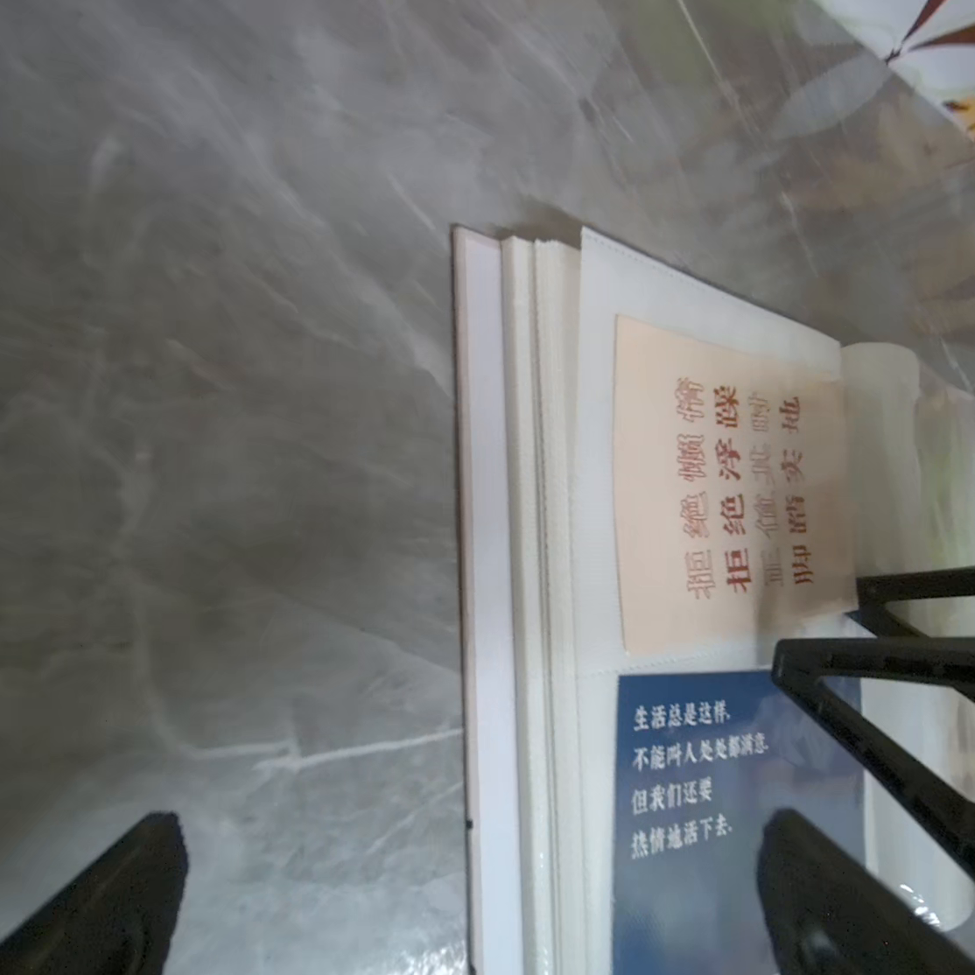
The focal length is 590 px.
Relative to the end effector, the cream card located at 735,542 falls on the right.
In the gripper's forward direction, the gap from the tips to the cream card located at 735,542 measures 5.0 in.
